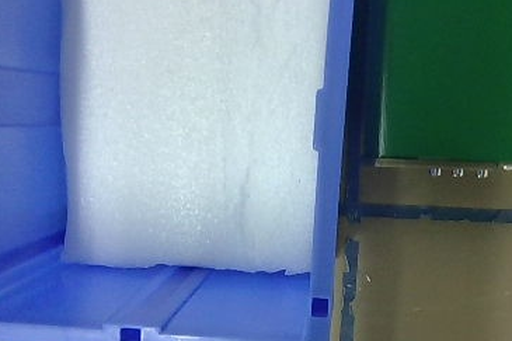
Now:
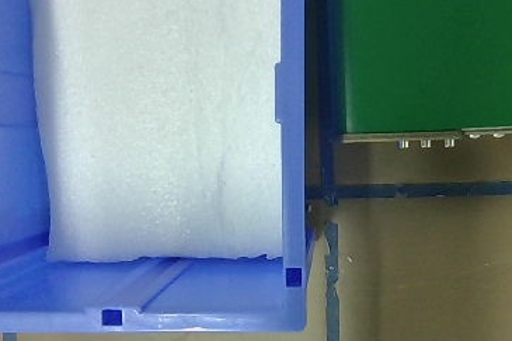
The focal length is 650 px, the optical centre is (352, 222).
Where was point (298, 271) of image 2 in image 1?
[325, 302]
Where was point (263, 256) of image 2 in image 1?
[281, 271]
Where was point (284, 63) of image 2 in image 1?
[326, 87]
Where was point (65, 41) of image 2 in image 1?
[94, 40]
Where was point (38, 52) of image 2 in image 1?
[66, 49]
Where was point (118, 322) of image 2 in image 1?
out of view
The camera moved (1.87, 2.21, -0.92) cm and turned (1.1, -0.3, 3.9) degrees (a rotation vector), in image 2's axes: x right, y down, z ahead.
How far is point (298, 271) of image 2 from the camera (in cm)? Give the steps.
In image 1: (325, 302)
Lens distortion: small
Corrected for the turn = (325, 302) rotated by (-1.1, 0.3, -3.9) degrees = (334, 316)
Disparity in y = 316 − 271 = 45 px
Pixels from centre = 316 − 222 = 94 px
Depth = (focal length × move down − pixels from centre × move ahead) ÷ disparity = (650 × 2.21 − 94 × (-0.92)) ÷ 45 = (1436.5 − (-86.48)) ÷ 45 = 1522.98 ÷ 45 = 33.8 cm
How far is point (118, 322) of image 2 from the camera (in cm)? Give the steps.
In image 1: out of view, so can't triangulate
Estimated depth ≈ 33.8 cm
